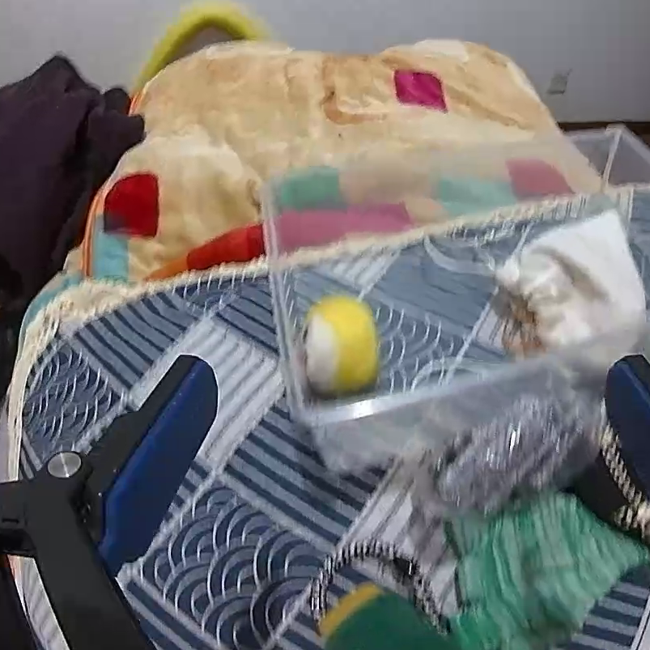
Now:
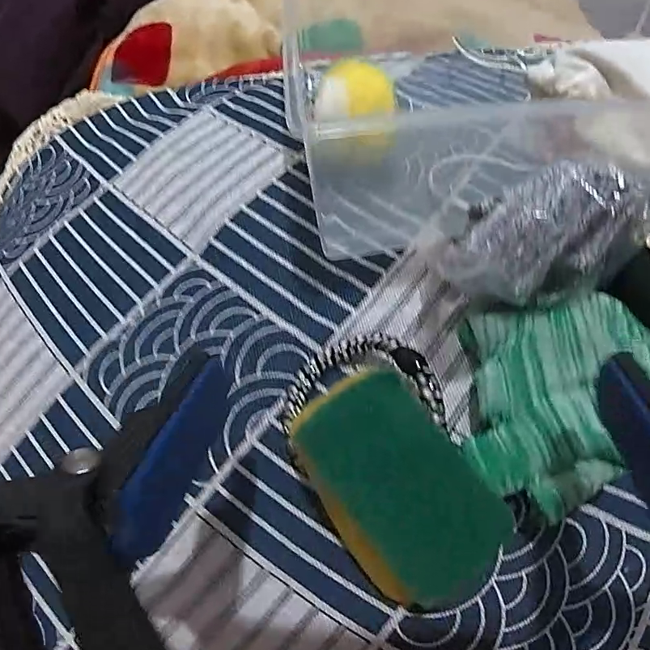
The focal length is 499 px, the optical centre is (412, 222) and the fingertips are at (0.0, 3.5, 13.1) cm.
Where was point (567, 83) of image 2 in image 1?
[531, 286]
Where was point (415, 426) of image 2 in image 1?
[412, 629]
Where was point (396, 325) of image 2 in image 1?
[392, 526]
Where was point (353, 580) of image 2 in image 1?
out of view
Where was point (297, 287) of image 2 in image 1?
[308, 500]
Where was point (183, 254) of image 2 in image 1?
[206, 472]
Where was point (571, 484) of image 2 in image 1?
[533, 645]
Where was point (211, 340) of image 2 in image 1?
[244, 545]
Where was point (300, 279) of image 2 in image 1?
[309, 494]
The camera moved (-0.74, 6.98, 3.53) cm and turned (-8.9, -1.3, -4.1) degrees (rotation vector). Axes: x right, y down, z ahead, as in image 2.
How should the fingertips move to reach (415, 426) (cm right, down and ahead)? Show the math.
Match in image 1: (412, 629)
Lens distortion: too large to triangulate
Depth ≈ 12.1 cm
Right of the camera ≈ 0.1 cm
Down from the camera ≈ 5.3 cm
From the fingertips = (right, down, depth) - fingertips = (0.1, 5.3, 12.1) - (0.0, 3.5, 13.1) = (0.1, 1.8, -1.0) cm
Would closing now pinch that exact spot? maybe
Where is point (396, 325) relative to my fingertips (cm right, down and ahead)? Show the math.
Match in image 1: (392, 526)
Lens distortion: too large to triangulate
Depth ≈ 18.7 cm
Right of the camera = (x - centre x) * depth / focal length = (396 - 412) * 18.7 / 499 = -0.6 cm
Down from the camera = (y - centre y) * depth / focal length = (325 - 222) * 18.7 / 499 = 3.9 cm
From the fingertips = (right, down, depth) - fingertips = (-0.6, 3.9, 18.7) - (0.0, 3.5, 13.1) = (-0.6, 0.4, 5.6) cm
Would closing now pinch that exact spot? no
